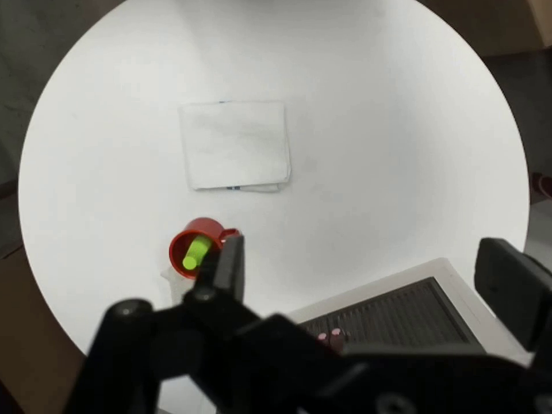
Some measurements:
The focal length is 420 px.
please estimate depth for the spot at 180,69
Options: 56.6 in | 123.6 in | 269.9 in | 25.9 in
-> 25.9 in
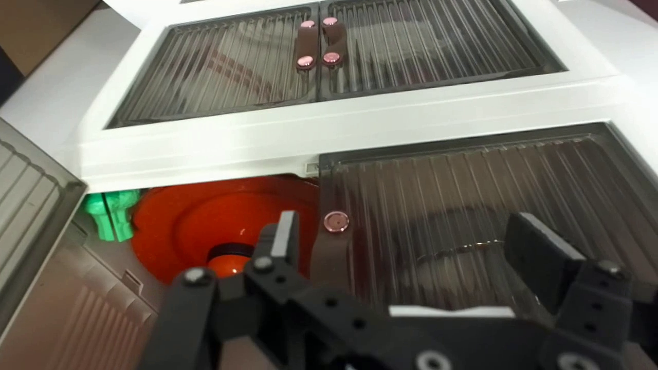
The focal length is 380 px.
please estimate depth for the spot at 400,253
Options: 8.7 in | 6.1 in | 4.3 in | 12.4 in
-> 8.7 in
